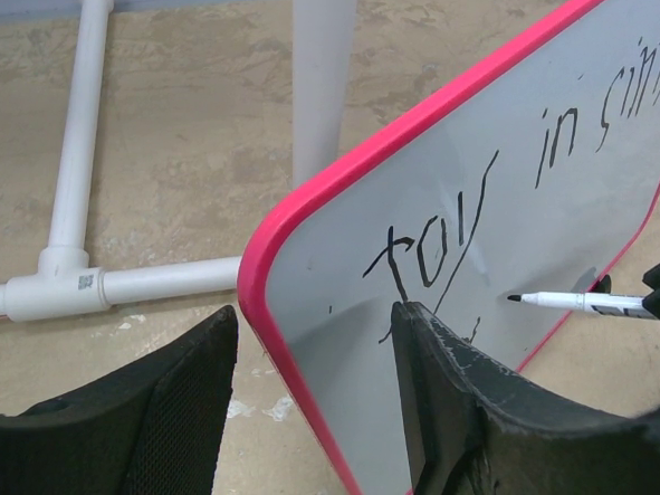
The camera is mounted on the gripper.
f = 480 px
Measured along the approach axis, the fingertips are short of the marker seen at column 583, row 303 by 4.5 cm.
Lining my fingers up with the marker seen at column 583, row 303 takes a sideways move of 12.0 cm to the right.
